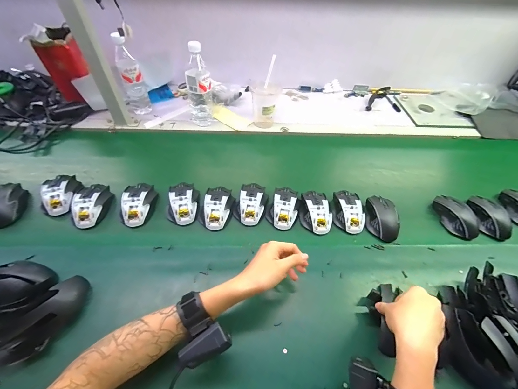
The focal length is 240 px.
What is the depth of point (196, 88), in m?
0.68
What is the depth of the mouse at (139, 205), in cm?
56.6
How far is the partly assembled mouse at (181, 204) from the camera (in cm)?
57.3
